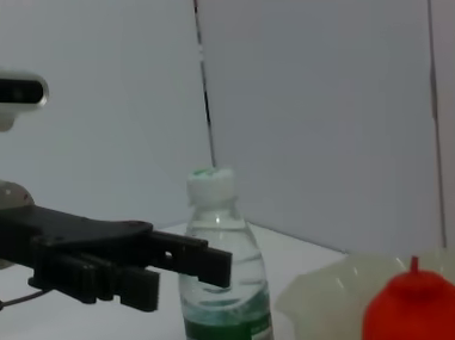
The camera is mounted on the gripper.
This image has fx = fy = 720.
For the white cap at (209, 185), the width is 1.2 inches.
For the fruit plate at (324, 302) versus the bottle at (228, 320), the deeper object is the fruit plate.
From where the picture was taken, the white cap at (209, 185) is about 18.6 inches away.
